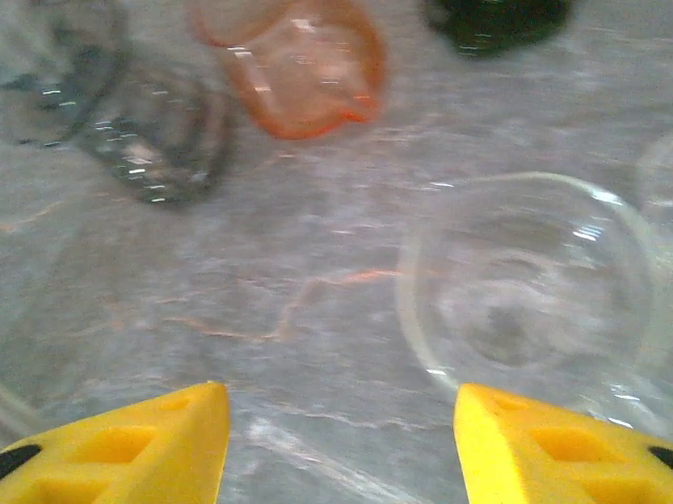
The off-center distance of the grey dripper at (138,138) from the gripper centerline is 11.5 cm left.
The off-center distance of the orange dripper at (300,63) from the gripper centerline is 3.0 cm left.
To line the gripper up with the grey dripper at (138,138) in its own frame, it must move 2.8 cm up.
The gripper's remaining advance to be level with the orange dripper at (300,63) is 25.6 cm.
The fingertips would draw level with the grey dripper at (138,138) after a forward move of 16.6 cm.
